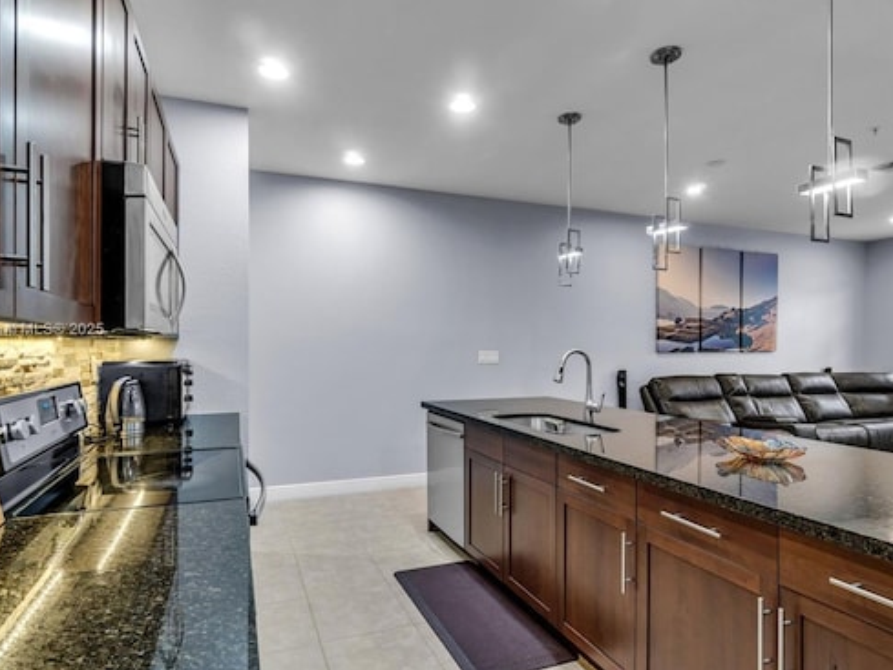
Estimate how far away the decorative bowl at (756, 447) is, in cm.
190.3
